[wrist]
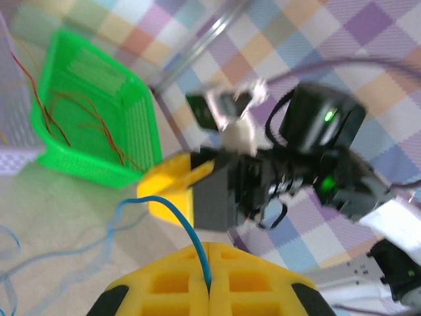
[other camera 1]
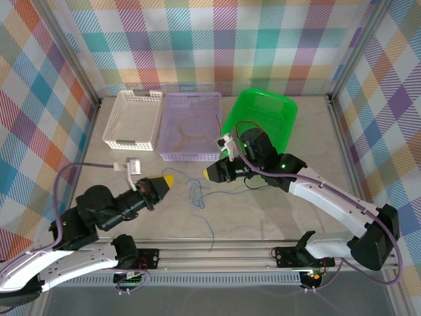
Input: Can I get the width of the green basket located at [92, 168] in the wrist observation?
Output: Approximately 26.4 centimeters.
